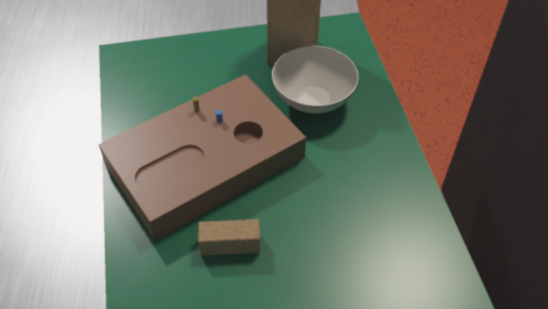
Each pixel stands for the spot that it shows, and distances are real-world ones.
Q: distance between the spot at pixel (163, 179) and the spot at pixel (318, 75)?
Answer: About 240 millimeters.
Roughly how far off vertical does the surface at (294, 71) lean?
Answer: About 42 deg.
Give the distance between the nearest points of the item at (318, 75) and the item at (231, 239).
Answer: About 149 millimeters.
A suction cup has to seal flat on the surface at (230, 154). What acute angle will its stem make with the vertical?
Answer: About 0 deg.
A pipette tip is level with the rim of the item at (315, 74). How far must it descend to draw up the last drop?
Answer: About 39 millimeters.
